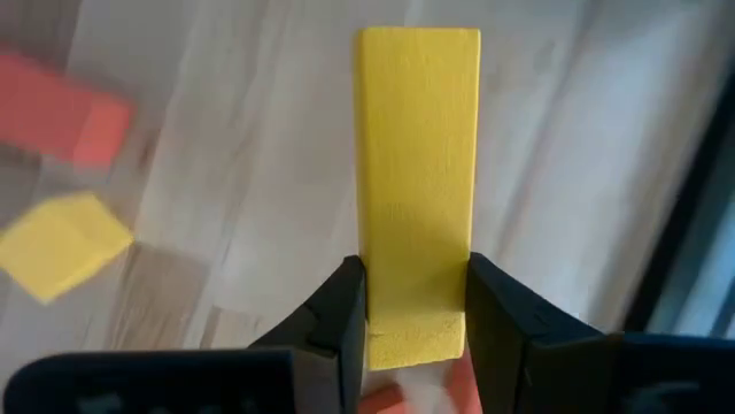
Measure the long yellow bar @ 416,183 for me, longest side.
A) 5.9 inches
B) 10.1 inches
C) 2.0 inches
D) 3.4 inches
D
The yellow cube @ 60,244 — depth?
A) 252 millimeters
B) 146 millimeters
B
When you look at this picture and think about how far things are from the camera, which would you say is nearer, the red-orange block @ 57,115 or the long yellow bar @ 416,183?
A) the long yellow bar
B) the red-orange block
A
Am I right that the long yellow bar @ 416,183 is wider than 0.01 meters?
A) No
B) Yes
B
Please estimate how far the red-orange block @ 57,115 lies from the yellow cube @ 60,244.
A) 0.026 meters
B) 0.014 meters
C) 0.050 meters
C
